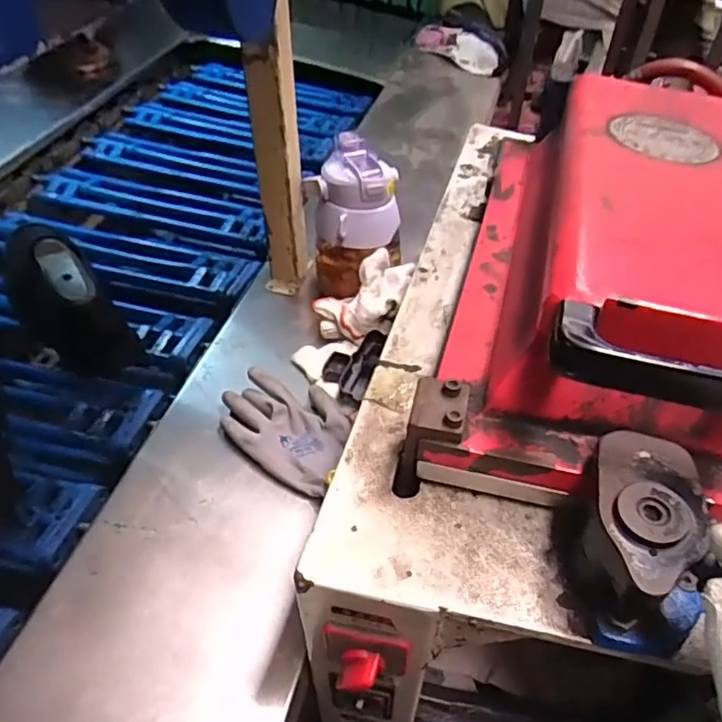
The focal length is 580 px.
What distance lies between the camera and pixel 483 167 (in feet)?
2.600

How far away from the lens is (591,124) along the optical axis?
547 millimetres

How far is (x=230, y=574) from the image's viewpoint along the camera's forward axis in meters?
0.515

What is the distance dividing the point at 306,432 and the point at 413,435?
0.268 m

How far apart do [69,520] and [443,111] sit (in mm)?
1087

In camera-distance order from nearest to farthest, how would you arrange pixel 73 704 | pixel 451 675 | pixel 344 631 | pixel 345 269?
pixel 344 631, pixel 73 704, pixel 451 675, pixel 345 269

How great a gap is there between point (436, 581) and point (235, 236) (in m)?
0.756

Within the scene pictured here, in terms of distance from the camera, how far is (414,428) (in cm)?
37.3

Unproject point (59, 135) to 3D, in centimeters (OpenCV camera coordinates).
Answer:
(-48.3, -34.6, 114.4)

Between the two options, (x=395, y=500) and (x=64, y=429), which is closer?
(x=395, y=500)

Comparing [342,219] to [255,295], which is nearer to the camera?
[342,219]

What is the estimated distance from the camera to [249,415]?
62.6 cm

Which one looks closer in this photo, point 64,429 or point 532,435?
point 532,435

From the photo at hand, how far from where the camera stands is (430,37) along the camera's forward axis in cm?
156.5

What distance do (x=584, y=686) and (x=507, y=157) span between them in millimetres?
613

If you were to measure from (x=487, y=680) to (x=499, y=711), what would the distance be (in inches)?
3.03

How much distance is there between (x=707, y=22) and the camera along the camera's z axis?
2.198 m

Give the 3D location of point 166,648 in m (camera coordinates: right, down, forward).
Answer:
(-0.157, 0.238, 0.463)

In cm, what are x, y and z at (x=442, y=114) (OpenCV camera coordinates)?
(18.1, -47.9, 130.4)

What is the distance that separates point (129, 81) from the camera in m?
1.363

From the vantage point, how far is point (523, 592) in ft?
1.106

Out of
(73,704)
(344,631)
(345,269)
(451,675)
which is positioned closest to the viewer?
(344,631)
